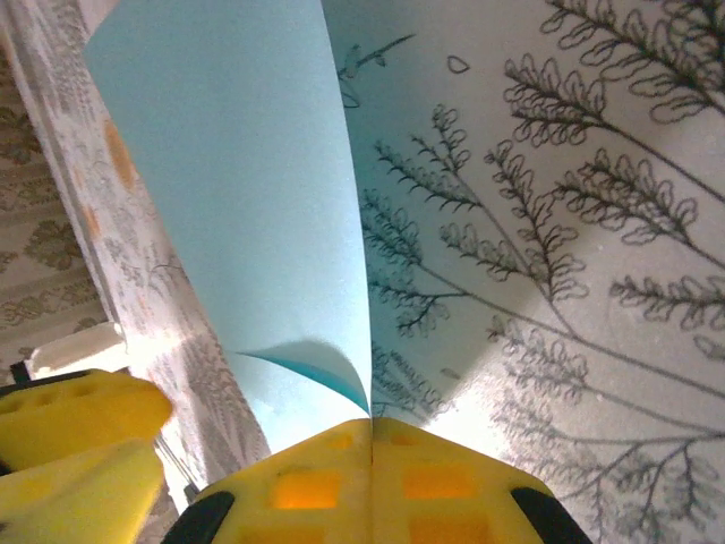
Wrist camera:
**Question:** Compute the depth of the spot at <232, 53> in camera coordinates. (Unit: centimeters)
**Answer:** 10.6 centimeters

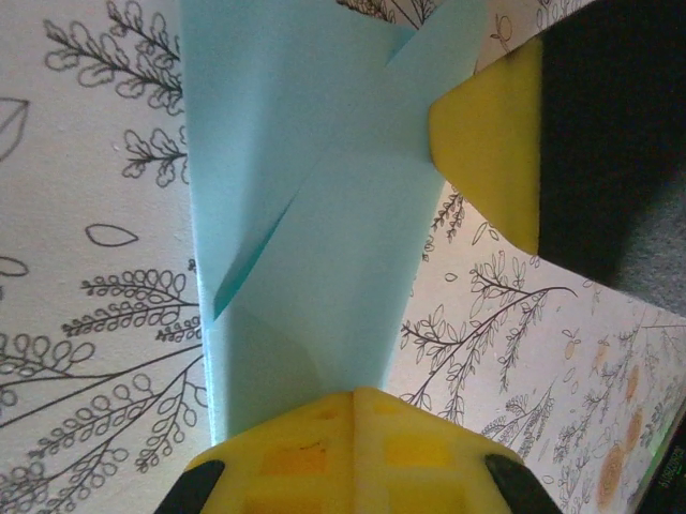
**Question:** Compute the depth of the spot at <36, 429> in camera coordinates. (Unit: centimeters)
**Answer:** 6.0 centimeters

